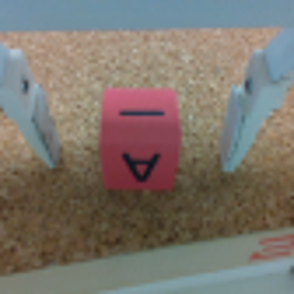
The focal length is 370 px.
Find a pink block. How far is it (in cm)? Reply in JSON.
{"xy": [141, 134], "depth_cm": 15.1}
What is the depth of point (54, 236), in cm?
16.5
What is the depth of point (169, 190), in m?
0.181
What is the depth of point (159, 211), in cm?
17.4
